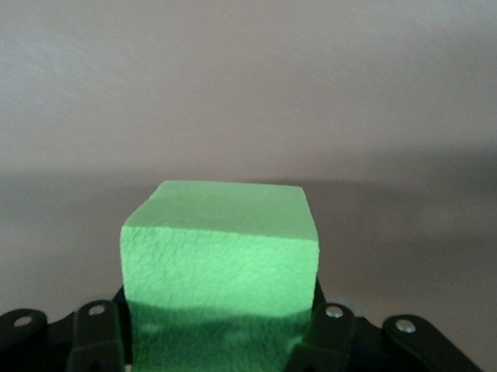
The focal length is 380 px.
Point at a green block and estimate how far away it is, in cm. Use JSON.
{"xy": [220, 256], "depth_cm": 11.5}
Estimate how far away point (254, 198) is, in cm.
14.6
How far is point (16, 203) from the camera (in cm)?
23.4
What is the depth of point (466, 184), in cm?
22.7
